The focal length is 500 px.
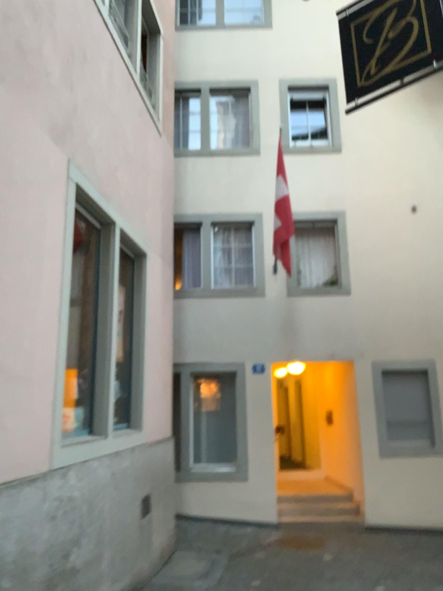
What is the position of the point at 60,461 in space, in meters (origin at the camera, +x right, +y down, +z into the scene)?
(-1.13, 1.22, 3.53)

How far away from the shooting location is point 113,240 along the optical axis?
4.88 metres

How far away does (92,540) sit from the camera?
397 centimetres

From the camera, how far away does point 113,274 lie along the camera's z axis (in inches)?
189

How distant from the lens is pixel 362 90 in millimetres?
2447

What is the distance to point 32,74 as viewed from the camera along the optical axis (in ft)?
10.9

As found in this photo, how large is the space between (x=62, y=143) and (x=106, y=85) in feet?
4.93

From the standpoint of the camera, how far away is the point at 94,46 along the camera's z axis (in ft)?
15.3

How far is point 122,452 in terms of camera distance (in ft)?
15.7

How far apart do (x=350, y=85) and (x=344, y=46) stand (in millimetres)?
287

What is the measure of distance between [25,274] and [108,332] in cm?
163

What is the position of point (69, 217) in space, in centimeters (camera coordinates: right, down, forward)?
(-116, -55, 381)

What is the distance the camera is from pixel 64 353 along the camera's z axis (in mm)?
4461

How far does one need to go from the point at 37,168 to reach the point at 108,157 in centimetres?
164

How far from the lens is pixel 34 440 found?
3189 millimetres

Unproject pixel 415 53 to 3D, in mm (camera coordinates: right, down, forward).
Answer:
(882, -1068, 2260)
